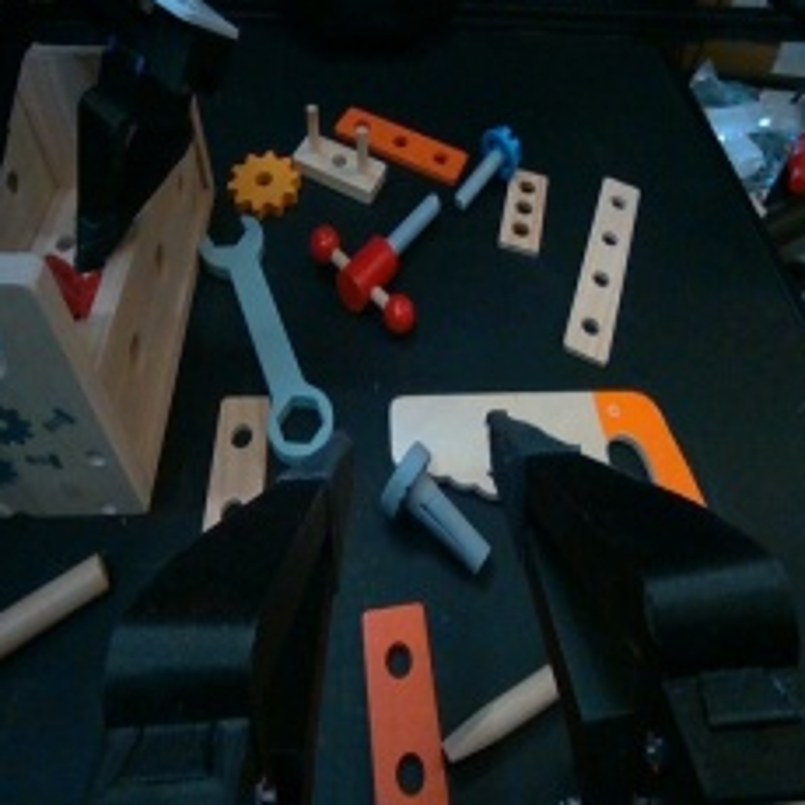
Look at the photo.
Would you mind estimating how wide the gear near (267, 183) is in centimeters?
4.6

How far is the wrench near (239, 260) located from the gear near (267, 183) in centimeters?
6.1

